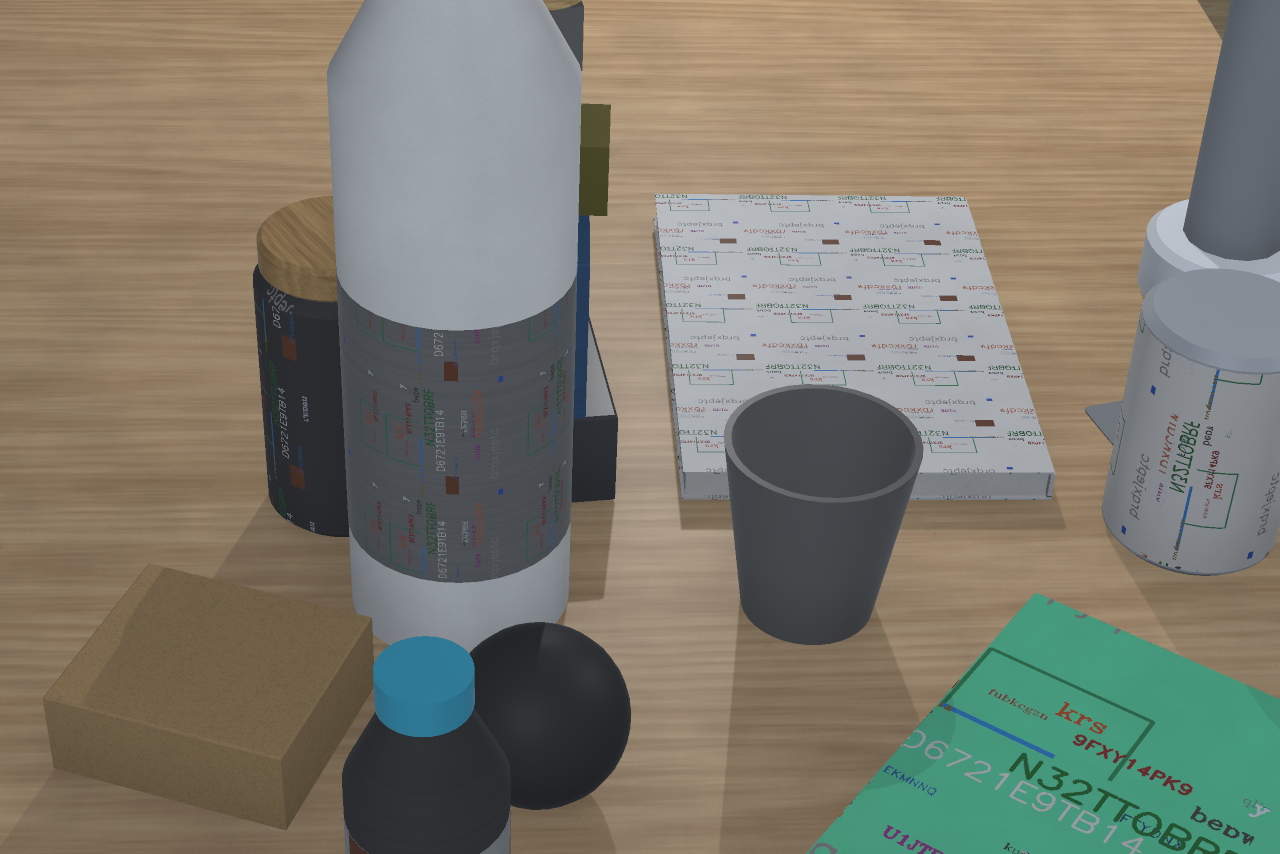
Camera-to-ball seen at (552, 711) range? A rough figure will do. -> I'd say 771 mm.
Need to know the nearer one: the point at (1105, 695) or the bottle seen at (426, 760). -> The bottle seen at (426, 760) is closer.
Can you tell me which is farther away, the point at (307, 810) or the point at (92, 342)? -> The point at (92, 342).
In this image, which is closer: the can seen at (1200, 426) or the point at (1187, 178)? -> It's the can seen at (1200, 426).
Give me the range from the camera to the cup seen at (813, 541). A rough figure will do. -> The camera is 849 mm from the cup seen at (813, 541).
